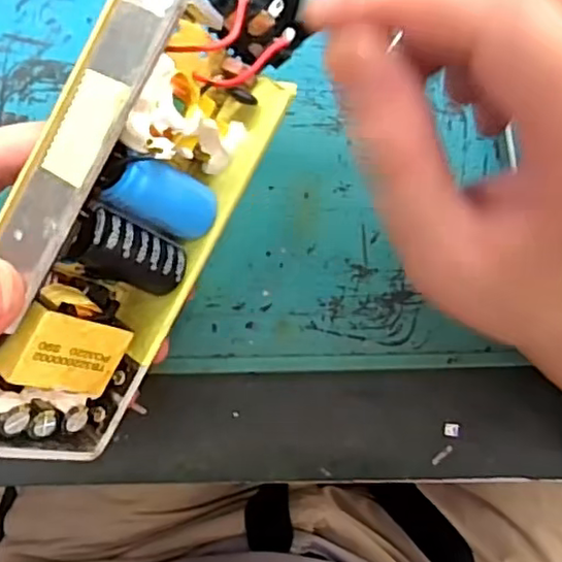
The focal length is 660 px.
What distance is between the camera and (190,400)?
24.5cm

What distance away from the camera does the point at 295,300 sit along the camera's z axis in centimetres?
24.8

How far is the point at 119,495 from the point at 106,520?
0.019m

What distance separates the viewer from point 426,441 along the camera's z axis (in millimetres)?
252

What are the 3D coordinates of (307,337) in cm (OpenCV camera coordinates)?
(1.0, 2.2, 24.7)

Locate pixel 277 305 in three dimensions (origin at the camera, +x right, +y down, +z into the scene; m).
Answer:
(-0.001, 0.010, 0.247)

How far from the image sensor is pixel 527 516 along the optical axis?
495mm

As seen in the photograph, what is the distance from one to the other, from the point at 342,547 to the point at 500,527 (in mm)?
134

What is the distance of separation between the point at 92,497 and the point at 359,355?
0.275 m

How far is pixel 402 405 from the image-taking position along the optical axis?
0.251 meters

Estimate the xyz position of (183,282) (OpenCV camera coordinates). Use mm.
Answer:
(-30, 1, 205)

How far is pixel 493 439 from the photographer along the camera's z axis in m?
0.254

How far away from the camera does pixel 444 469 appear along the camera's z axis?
0.252 meters

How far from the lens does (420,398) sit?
0.826 ft

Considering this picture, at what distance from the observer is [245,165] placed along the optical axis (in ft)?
0.672

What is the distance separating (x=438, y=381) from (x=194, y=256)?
110 millimetres
